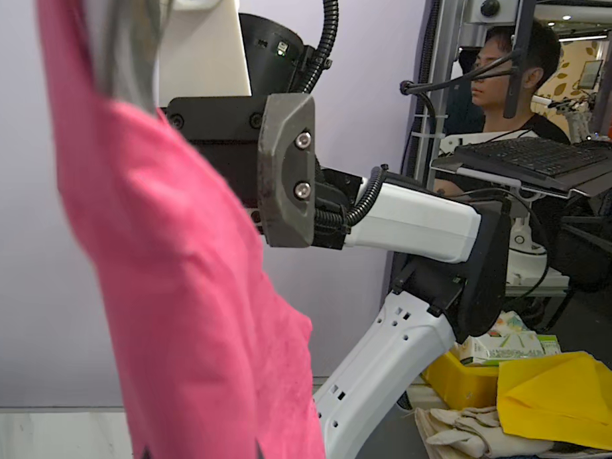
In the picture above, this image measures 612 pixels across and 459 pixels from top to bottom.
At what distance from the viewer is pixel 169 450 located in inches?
2.51

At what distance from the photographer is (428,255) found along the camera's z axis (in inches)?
16.85

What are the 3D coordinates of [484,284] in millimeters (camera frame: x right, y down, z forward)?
(155, 45, 462)

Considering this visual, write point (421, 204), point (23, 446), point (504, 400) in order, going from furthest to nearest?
point (504, 400) → point (23, 446) → point (421, 204)

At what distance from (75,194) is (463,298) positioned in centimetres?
43.7

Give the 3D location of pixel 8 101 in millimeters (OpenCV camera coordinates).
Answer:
(-417, -168, 545)

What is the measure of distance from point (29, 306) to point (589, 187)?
32.02 inches

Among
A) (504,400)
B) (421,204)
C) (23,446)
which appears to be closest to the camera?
(421,204)

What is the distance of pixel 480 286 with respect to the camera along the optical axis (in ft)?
1.51

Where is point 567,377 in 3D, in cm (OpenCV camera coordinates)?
(36.8, 19.9, 78.0)

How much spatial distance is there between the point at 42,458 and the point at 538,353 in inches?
30.09

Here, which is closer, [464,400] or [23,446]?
[23,446]

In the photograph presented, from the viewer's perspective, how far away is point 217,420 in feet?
0.22

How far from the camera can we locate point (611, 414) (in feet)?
2.45

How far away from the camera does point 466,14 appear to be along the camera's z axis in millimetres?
692

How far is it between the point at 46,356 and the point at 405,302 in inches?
22.24

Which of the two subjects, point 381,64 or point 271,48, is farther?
point 381,64

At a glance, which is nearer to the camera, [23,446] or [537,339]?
[23,446]

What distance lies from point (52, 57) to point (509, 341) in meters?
0.87

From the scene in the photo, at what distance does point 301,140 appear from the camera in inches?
8.23

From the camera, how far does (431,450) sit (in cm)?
71.2

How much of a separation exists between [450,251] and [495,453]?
1.279 ft

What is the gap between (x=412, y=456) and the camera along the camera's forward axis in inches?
28.12
